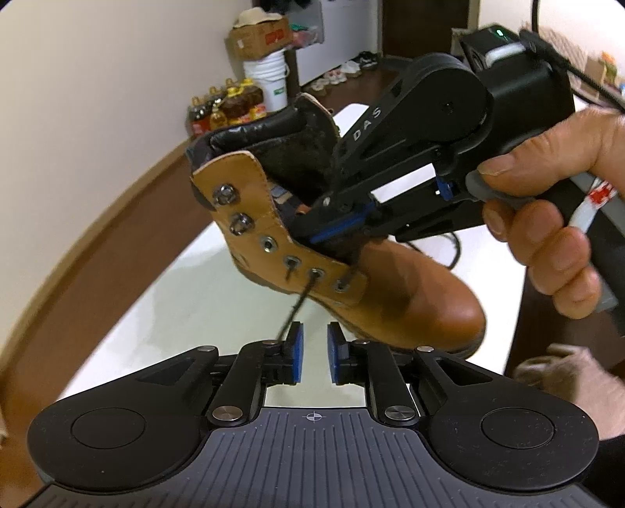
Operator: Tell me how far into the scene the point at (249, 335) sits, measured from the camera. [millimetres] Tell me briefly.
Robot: About 340 mm.
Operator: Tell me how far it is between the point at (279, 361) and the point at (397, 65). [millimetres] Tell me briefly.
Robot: Around 3682 mm, point to point.
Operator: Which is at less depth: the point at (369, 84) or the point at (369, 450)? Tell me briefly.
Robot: The point at (369, 450) is the nearer one.
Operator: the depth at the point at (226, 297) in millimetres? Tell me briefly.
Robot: The camera is 374 mm from the point at (226, 297).
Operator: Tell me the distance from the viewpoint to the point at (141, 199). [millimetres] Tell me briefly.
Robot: 1606 mm.
